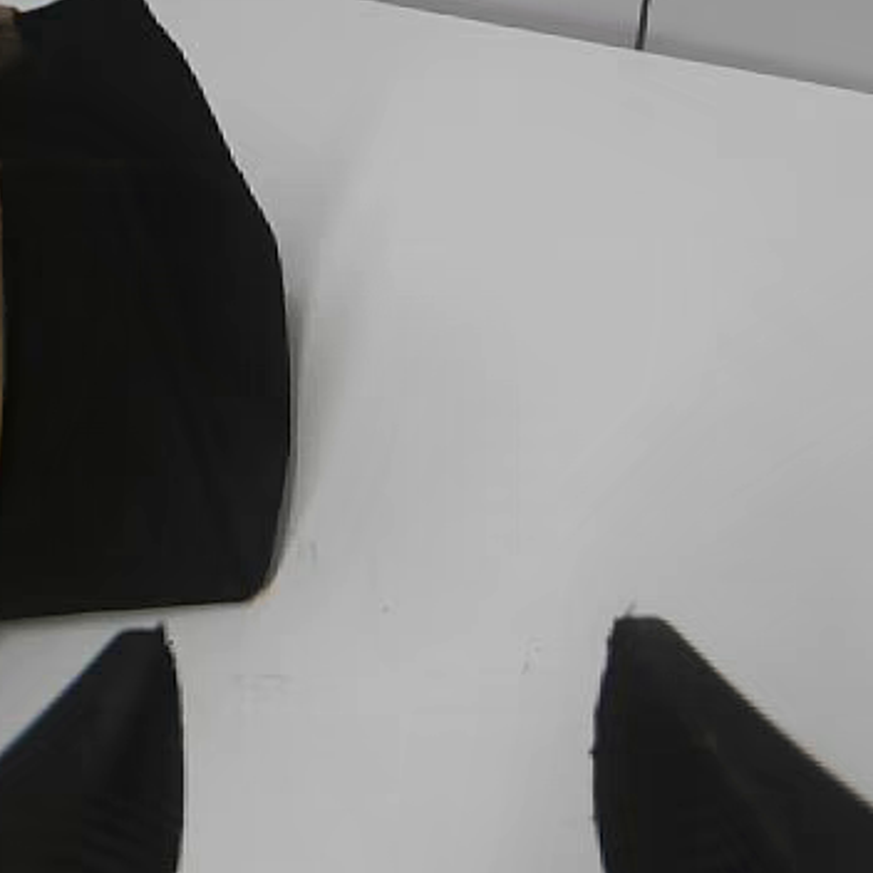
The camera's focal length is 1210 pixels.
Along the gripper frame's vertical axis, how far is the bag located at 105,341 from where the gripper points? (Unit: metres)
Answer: 0.045 down
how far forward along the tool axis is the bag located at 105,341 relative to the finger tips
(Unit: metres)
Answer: 0.260
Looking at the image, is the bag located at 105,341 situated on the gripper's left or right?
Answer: left
